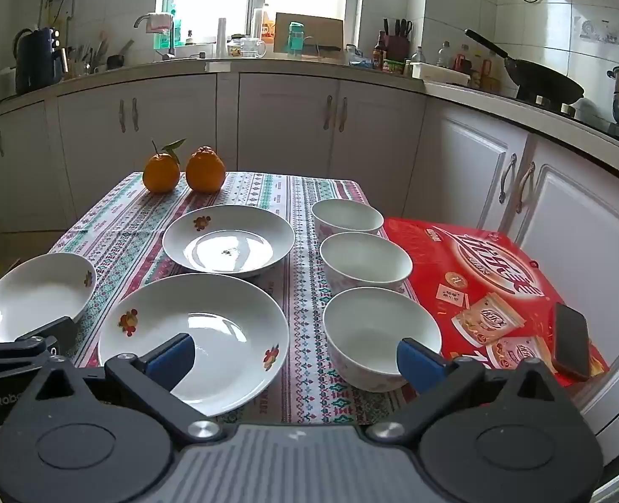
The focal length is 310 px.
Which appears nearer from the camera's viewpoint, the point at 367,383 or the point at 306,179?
the point at 367,383

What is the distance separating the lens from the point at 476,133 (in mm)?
830

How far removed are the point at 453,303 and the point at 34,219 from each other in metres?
1.818

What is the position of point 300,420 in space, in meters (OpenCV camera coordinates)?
(-0.006, 0.139, 0.232)

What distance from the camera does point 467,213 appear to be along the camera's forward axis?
2.988 ft

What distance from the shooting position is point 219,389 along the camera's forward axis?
24.4 centimetres

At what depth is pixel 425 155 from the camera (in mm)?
1188

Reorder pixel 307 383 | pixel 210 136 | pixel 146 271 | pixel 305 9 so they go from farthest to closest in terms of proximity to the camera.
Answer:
pixel 305 9 > pixel 210 136 > pixel 146 271 > pixel 307 383

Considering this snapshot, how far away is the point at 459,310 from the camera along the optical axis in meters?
0.398

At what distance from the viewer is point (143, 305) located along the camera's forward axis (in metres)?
0.294

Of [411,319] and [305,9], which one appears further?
[305,9]

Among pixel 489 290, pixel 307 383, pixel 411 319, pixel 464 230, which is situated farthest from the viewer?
pixel 464 230

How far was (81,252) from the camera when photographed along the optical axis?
39.0 cm

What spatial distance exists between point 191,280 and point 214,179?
0.304 meters

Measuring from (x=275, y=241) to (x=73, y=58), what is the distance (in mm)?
1738

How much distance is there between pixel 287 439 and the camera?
5.2 cm

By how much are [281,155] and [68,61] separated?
1.285 meters

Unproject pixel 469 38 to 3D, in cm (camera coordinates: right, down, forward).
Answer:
(79.8, -105.6, 113.6)

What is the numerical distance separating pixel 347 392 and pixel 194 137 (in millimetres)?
1151

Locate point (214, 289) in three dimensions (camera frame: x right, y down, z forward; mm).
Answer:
(-103, 40, 328)

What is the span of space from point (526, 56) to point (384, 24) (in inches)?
28.90

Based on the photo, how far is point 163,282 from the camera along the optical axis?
1.038ft

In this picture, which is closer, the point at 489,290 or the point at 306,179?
the point at 489,290
